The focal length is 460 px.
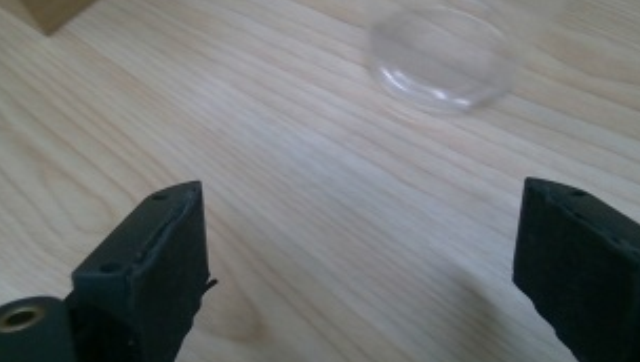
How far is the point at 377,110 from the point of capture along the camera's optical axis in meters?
0.141

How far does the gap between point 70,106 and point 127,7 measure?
4.5cm

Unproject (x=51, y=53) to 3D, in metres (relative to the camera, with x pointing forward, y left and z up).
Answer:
(0.154, 0.091, 0.043)

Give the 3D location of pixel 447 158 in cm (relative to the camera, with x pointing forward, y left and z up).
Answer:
(13.2, -3.7, 0.6)

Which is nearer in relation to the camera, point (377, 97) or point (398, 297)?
point (398, 297)

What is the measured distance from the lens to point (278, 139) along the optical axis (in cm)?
13.6

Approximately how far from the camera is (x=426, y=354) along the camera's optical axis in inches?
4.23

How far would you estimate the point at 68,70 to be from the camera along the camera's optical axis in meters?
0.151

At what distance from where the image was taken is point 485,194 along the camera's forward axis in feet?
0.415

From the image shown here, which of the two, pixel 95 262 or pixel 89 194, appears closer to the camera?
pixel 95 262

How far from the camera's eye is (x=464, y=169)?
13.0cm

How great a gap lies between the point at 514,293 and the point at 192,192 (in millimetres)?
82

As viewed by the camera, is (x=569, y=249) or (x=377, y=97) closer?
(x=569, y=249)

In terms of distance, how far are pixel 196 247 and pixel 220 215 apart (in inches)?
1.59

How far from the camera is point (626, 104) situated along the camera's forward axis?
0.140 metres

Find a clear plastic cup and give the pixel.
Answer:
(445, 53)

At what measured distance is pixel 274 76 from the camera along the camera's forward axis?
0.484ft

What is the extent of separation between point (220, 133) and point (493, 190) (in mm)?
81
